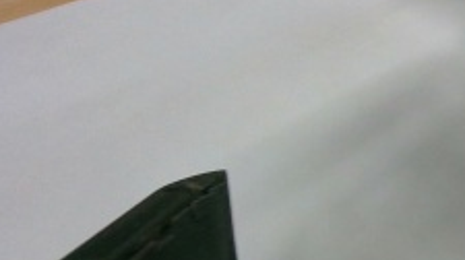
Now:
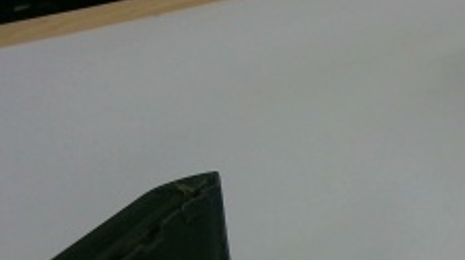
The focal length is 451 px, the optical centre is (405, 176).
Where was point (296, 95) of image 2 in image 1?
out of view
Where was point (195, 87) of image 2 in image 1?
out of view
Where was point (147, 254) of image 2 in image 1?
on the gripper
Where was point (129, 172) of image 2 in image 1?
out of view
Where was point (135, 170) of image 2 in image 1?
out of view
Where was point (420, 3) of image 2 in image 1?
[194, 39]
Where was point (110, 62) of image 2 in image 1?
out of view
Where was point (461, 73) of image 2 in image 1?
[233, 154]
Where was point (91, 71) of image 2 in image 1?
out of view
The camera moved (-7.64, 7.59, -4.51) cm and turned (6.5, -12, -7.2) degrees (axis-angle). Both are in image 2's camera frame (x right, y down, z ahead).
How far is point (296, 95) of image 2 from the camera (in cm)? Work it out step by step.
In image 1: out of view, so can't triangulate
Depth by eye: about 27.4 cm
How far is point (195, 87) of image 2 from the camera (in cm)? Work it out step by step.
In image 1: out of view, so can't triangulate
Depth by eye: about 27.8 cm
